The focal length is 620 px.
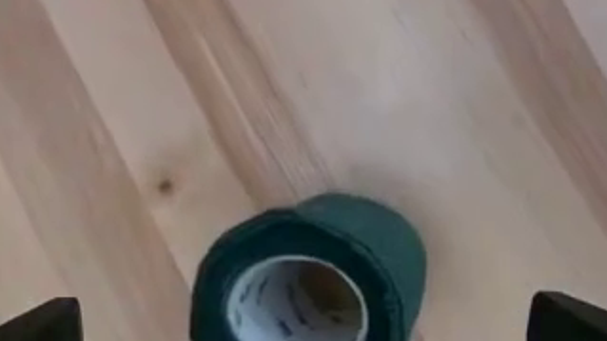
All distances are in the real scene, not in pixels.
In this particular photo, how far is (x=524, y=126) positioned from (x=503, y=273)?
0.137 ft

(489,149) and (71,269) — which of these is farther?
(71,269)

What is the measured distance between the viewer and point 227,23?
0.651 feet

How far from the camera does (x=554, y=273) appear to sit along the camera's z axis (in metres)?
0.176

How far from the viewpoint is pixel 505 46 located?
6.97 inches

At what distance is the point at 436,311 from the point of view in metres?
0.185

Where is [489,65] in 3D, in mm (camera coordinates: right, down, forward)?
(51, -29, 178)

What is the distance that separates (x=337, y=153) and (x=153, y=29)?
7.4cm

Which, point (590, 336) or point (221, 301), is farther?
point (221, 301)

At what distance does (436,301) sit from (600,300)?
0.044 meters

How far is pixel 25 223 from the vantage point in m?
0.224

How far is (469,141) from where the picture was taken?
0.593 ft

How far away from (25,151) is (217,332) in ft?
0.411

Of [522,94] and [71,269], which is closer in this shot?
[522,94]

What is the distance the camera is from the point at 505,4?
0.177m

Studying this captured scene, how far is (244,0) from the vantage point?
7.73 inches

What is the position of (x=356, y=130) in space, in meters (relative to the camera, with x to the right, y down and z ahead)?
(0.016, -0.012, 0.189)
